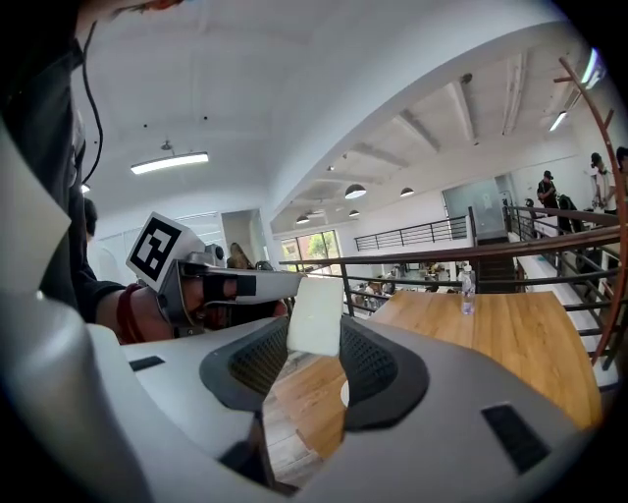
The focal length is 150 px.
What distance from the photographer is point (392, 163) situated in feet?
13.620

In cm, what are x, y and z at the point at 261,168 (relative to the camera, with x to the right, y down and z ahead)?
(-120.1, -185.1, 304.1)

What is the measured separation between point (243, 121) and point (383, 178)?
542.5 cm

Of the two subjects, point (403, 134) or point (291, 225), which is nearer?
point (403, 134)

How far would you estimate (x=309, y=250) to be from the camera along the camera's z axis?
22.694 feet

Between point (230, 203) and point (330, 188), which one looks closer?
point (230, 203)

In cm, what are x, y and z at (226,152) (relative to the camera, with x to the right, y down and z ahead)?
(-175.5, -193.3, 240.2)

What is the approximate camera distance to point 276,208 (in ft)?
9.046

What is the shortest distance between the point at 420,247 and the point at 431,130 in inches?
160.57

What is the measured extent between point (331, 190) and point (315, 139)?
4597mm

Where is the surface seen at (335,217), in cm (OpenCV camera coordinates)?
(96.6, -148.1, 672.9)

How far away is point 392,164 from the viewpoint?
4.333 m

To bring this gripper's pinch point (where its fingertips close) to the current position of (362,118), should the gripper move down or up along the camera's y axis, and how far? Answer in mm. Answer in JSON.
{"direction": "up", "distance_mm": 1055}

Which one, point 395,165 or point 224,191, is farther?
point 395,165

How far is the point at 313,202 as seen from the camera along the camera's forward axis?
604.9 centimetres

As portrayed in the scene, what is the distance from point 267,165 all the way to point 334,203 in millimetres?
4368

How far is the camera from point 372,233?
686.6 centimetres

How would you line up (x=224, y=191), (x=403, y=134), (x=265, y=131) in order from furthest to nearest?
1. (x=403, y=134)
2. (x=224, y=191)
3. (x=265, y=131)

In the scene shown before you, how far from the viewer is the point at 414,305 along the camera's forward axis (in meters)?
0.711

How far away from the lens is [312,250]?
6.985 meters

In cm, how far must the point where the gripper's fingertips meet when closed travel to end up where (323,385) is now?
52.3

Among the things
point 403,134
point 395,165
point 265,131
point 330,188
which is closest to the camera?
point 265,131

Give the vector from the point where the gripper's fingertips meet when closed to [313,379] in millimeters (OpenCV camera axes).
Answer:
(4, 429, 341)

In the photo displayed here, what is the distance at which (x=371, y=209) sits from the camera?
6.481 m

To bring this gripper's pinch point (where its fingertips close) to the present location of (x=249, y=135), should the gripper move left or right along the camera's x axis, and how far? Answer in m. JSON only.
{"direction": "left", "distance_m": 1.185}

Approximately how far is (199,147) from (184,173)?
60.4 cm

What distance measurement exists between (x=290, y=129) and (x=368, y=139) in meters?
2.538
